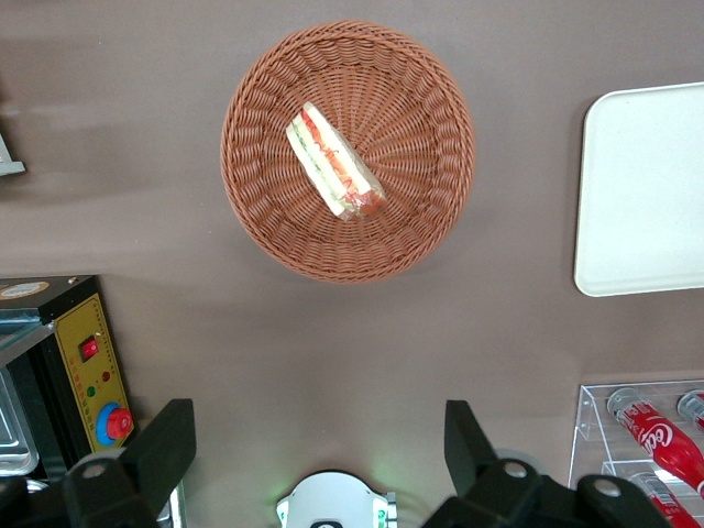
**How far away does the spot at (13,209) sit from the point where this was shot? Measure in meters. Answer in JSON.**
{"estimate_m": 0.570}

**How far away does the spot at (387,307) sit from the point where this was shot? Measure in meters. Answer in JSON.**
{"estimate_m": 0.608}

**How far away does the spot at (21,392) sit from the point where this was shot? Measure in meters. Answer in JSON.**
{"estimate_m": 0.504}

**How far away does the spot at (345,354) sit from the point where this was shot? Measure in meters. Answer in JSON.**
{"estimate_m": 0.634}

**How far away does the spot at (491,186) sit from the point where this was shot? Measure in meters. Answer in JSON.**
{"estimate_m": 0.551}

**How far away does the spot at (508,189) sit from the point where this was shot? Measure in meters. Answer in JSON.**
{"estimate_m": 0.551}

